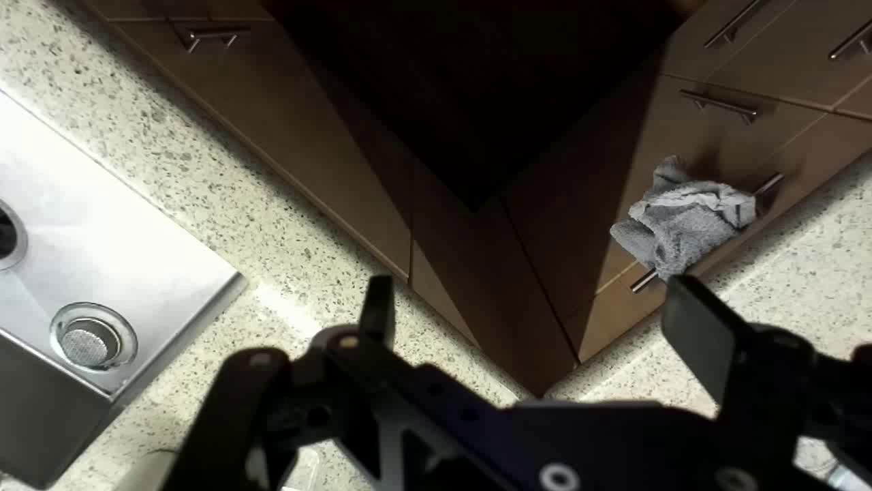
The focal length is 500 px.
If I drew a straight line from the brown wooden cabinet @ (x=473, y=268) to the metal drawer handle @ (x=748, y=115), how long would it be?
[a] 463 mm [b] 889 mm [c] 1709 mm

a

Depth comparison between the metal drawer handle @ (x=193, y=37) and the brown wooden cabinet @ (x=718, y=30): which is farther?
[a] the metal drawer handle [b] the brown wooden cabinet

b

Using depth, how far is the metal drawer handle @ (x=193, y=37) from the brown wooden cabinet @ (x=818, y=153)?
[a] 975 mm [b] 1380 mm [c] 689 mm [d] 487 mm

c

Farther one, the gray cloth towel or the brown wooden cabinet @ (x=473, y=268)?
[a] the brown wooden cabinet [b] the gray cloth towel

a

